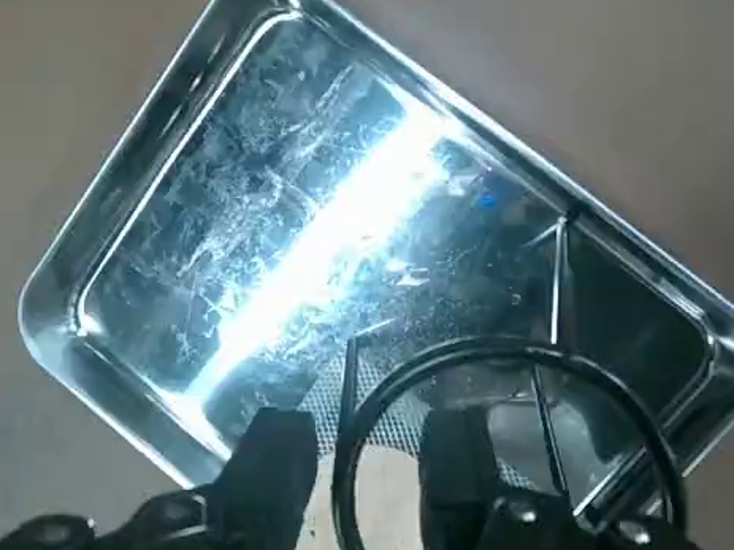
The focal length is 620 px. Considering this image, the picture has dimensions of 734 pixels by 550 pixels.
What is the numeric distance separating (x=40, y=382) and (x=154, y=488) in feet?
0.252

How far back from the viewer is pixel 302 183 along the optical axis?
272 millimetres

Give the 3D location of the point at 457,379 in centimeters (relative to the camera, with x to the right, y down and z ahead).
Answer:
(3.9, 4.5, 26.6)

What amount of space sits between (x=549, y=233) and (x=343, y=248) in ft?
0.291

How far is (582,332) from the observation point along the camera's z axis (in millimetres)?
253

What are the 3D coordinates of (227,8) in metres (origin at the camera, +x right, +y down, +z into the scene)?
(-0.058, -0.111, 0.253)

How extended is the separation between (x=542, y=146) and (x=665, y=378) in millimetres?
109

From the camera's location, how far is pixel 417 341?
0.269 meters

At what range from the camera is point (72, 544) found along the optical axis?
9.3 cm

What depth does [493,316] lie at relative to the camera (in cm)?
26.0

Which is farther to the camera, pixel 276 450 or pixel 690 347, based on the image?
pixel 690 347

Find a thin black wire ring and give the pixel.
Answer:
(508, 379)

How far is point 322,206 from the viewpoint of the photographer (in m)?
0.271

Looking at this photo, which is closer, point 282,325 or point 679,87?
point 679,87

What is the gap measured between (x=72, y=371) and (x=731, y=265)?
29.0 centimetres

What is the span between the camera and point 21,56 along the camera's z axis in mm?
293

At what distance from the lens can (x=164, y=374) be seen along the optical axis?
0.298m
